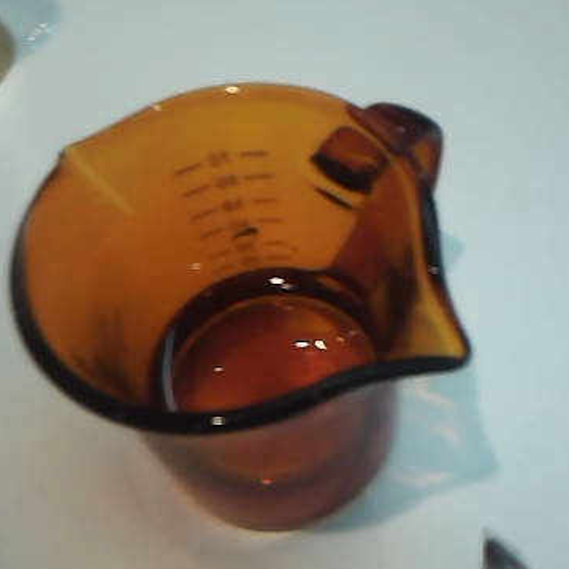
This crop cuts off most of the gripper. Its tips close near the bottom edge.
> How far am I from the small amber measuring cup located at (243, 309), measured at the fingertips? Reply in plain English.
Distance from the fingertips to the small amber measuring cup located at (243, 309): 6.2 centimetres.
